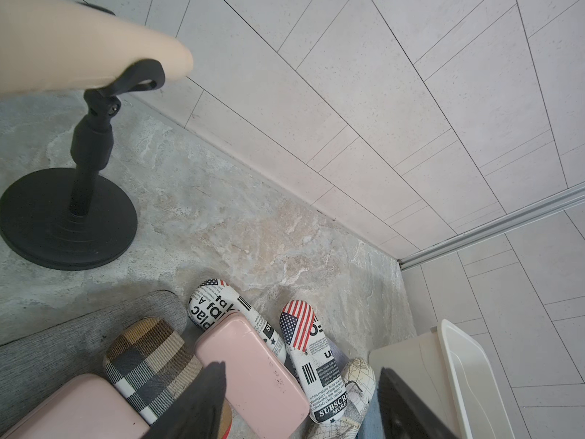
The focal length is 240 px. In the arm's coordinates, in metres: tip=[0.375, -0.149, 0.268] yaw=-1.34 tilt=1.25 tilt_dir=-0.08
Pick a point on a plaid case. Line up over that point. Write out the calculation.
Plaid case: pixel (151, 364)
Going straight down, the gripper lands at: (146, 405)
Gap right in the picture: about -0.008 m, after correcting for the viewing angle (in raw pixels, the point is right of the landing spot)
Gap up in the picture: about 0.028 m
Picture right, in the arm's axes = (cos(yaw), sin(yaw)) = (cos(-1.34), sin(-1.34)) = (0.229, -0.973)
Picture up, in the arm's axes = (-sin(yaw), cos(yaw)) = (0.973, 0.229)
Move = gap right * picture right + gap up * picture up = -0.008 * (0.229, -0.973) + 0.028 * (0.973, 0.229) = (0.025, 0.014) m
Target = tip + move = (0.375, -0.149) + (0.025, 0.014) = (0.400, -0.135) m
Distance to move = sqrt(0.025^2 + 0.014^2) = 0.029 m
Lined up to begin with (within 0.02 m)? 0.029 >= 0.02, so no
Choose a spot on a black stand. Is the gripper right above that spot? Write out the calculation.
Black stand: pixel (66, 215)
Going straight down, the gripper lands at: (146, 405)
Gap right in the picture: about -0.125 m
Gap up in the picture: about 0.151 m
Picture right, in the arm's axes = (cos(yaw), sin(yaw)) = (cos(-1.34), sin(-1.34)) = (0.229, -0.973)
Picture up, in the arm's axes = (-sin(yaw), cos(yaw)) = (0.973, 0.229)
Move = gap right * picture right + gap up * picture up = -0.125 * (0.229, -0.973) + 0.151 * (0.973, 0.229) = (0.118, 0.156) m
Target = tip + move = (0.375, -0.149) + (0.118, 0.156) = (0.493, 0.007) m
Distance to move = sqrt(0.118^2 + 0.156^2) = 0.196 m
Lined up (within 0.02 m)? 0.196 >= 0.02, so no
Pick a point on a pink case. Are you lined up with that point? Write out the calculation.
Pink case: pixel (266, 397)
Going straight down, the gripper lands at: (146, 405)
Gap right in the picture: about 0.133 m
Gap up in the picture: about 0.015 m
Picture right, in the arm's axes = (cos(yaw), sin(yaw)) = (cos(-1.34), sin(-1.34)) = (0.229, -0.973)
Picture up, in the arm's axes = (-sin(yaw), cos(yaw)) = (0.973, 0.229)
Move = gap right * picture right + gap up * picture up = 0.133 * (0.229, -0.973) + 0.015 * (0.973, 0.229) = (0.045, -0.126) m
Target = tip + move = (0.375, -0.149) + (0.045, -0.126) = (0.420, -0.275) m
Distance to move = sqrt(0.045^2 + (-0.126)^2) = 0.134 m
Lined up (within 0.02 m)? 0.134 >= 0.02, so no
